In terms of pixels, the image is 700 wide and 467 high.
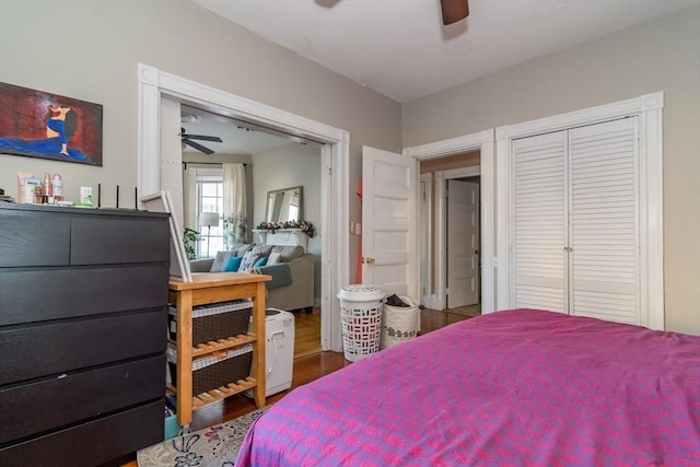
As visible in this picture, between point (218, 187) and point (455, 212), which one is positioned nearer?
point (455, 212)

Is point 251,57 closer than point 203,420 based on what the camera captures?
No

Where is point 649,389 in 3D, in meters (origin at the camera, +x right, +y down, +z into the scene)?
(0.83, 0.43, 0.98)

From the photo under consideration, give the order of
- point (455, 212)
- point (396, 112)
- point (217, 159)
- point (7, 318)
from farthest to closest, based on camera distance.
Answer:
point (217, 159) > point (455, 212) > point (396, 112) > point (7, 318)

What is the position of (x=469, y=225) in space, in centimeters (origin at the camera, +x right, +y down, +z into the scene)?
(198, -13, 584)

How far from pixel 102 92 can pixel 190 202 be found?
16.6 feet

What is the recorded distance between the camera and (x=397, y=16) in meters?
2.49

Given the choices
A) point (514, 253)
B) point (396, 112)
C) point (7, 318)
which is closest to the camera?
point (7, 318)

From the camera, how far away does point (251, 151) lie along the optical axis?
6738 mm

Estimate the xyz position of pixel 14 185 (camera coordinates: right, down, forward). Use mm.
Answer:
(-1613, -231, 1699)

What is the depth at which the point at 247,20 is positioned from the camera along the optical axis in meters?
2.55

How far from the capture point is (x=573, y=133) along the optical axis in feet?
9.65

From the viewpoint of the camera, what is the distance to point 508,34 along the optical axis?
2729 mm

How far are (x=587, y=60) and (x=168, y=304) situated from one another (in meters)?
3.53

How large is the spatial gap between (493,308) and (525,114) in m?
1.80

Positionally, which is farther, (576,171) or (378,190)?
(378,190)

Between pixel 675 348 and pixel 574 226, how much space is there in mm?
1770

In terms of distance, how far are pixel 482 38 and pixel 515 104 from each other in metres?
0.74

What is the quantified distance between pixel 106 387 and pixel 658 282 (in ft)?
11.3

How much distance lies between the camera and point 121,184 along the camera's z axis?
2.04 meters

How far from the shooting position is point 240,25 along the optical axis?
261 centimetres

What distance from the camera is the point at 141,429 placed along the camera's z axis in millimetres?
1662

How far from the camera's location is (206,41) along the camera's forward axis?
2430 mm
